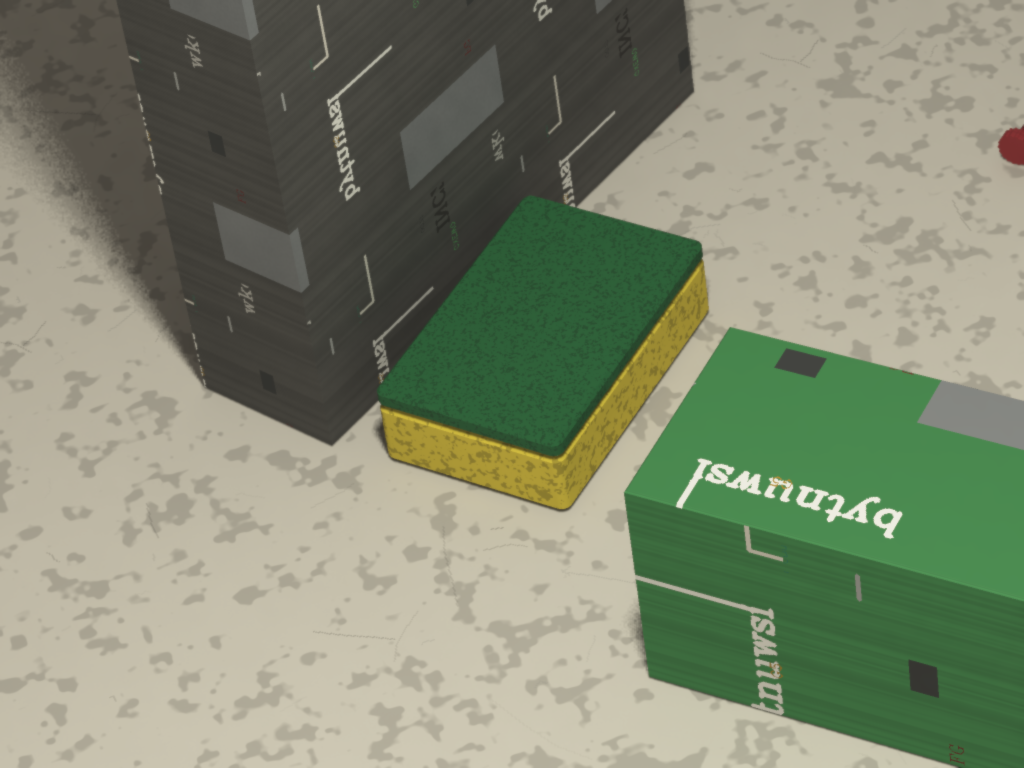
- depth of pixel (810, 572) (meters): 1.15
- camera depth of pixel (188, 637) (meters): 1.25
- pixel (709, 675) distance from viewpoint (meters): 1.20
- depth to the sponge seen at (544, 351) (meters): 1.28
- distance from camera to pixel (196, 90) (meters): 1.22
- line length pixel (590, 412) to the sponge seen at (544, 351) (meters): 0.03
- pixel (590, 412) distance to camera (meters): 1.26
